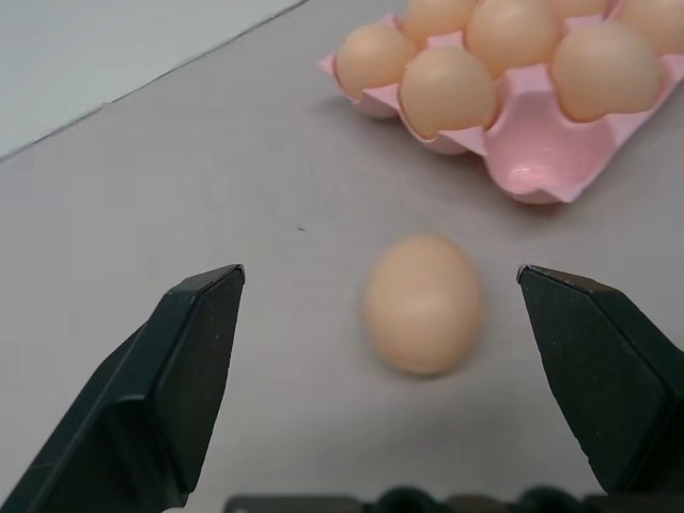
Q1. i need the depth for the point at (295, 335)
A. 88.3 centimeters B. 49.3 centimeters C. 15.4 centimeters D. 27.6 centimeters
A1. C. 15.4 centimeters

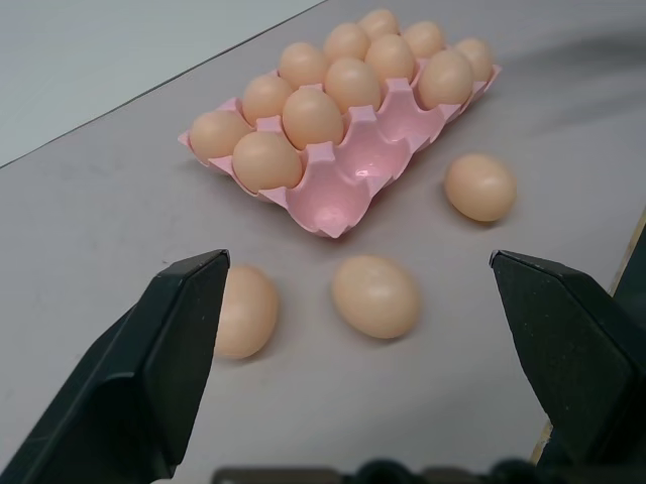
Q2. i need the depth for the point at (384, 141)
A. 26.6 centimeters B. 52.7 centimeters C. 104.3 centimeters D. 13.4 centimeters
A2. A. 26.6 centimeters

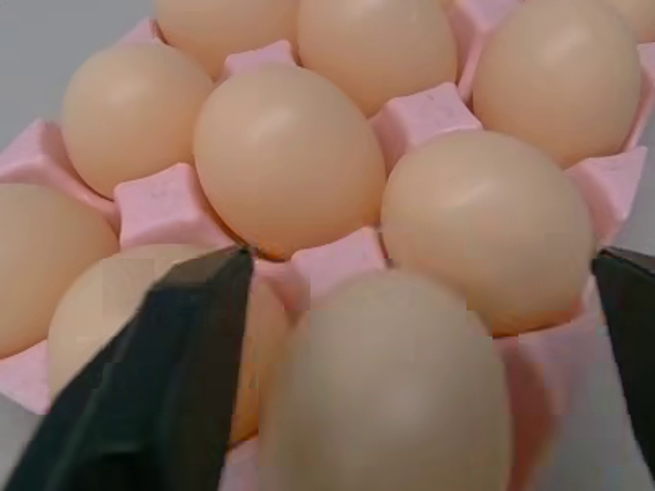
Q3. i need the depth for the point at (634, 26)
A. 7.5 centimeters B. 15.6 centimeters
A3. B. 15.6 centimeters

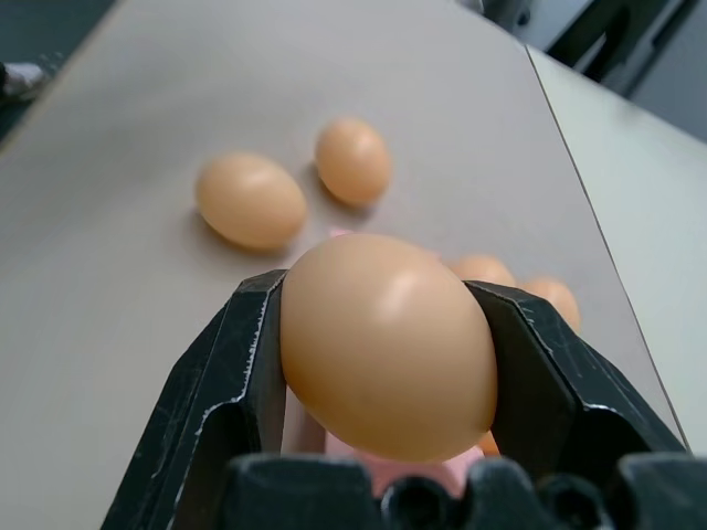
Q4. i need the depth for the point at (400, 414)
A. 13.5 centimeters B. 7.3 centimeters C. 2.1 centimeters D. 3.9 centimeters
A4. B. 7.3 centimeters

